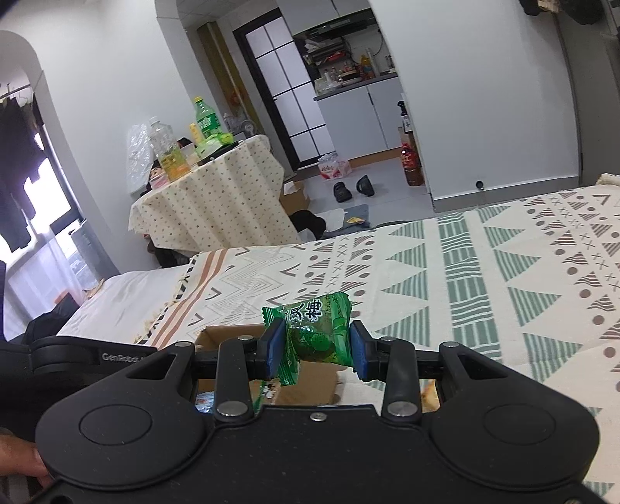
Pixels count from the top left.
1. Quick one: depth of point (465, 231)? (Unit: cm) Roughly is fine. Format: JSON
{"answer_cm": 46}
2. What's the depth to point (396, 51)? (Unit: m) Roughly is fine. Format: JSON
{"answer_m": 1.07}
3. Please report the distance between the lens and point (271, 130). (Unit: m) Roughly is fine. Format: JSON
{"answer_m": 3.11}
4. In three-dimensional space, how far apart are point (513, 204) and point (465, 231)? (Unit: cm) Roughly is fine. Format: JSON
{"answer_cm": 13}
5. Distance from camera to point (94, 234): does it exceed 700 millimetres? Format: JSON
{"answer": true}
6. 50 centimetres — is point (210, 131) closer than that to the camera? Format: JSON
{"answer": false}
